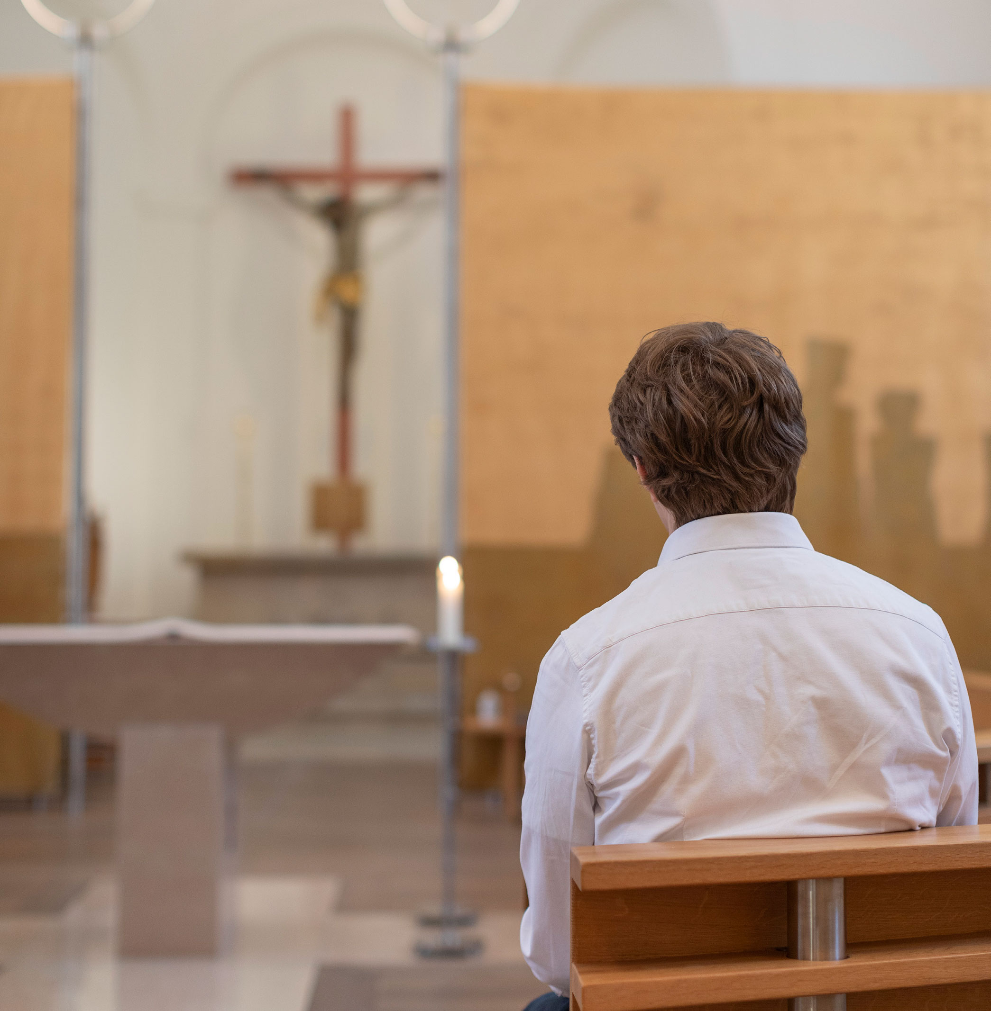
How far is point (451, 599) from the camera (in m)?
2.62
